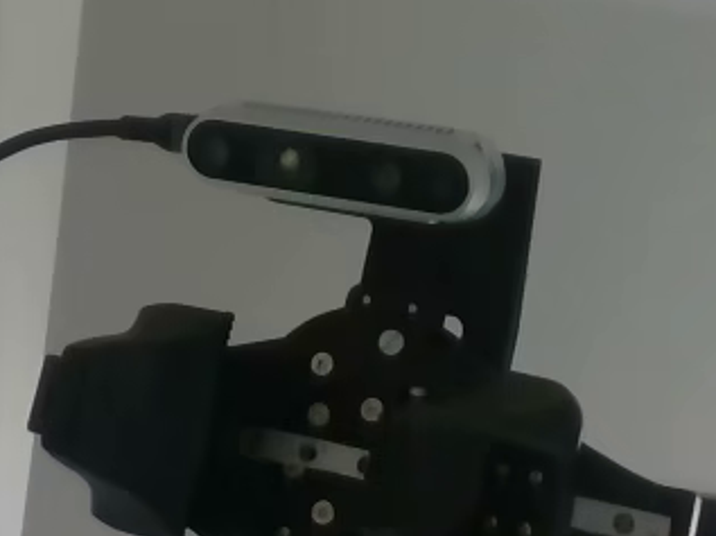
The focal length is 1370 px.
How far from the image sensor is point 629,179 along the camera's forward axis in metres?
0.948

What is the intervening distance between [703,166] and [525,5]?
169 millimetres

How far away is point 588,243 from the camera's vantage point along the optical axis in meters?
0.952

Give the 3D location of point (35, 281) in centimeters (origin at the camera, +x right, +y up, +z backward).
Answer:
(-17.1, -0.7, -73.3)

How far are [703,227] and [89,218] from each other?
16.59 inches

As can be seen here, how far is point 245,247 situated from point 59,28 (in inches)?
8.79

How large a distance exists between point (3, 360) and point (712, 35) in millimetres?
530

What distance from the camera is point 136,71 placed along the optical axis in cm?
90.7

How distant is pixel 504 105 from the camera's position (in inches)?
36.75

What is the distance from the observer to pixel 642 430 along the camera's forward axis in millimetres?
976

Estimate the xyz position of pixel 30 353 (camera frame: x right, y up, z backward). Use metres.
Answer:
(-0.175, -0.046, -0.742)

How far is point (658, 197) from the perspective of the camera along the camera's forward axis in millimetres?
951

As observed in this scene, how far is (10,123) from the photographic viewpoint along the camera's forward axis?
63.1 centimetres

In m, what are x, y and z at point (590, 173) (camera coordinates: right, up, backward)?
(0.161, 0.066, -0.945)

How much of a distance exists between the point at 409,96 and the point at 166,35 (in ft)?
0.549

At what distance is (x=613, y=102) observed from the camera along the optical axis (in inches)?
36.94

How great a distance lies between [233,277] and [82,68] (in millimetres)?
169

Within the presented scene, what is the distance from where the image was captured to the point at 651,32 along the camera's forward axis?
932mm
